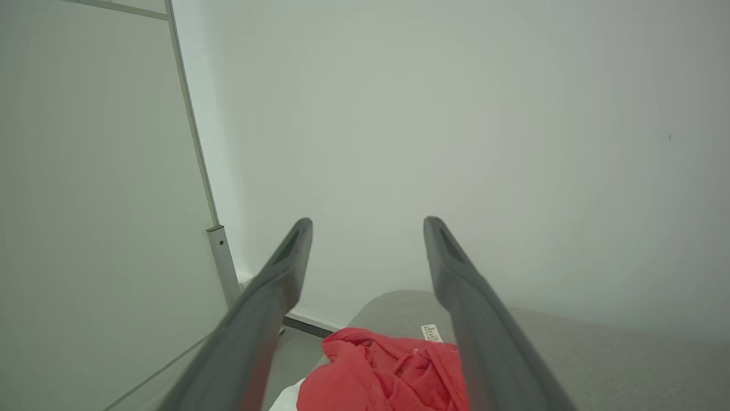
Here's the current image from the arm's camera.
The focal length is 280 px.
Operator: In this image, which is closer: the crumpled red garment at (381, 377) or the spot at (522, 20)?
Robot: the crumpled red garment at (381, 377)
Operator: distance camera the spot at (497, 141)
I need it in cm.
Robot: ~50 centimeters
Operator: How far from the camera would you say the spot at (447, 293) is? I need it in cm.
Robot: ~9 centimeters
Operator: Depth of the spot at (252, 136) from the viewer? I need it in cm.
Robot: ~74 centimeters
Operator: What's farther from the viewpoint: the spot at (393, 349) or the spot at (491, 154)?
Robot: the spot at (491, 154)
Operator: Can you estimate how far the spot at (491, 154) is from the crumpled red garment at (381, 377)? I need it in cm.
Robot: ~42 centimeters
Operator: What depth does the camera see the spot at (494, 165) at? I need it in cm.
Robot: ~51 centimeters
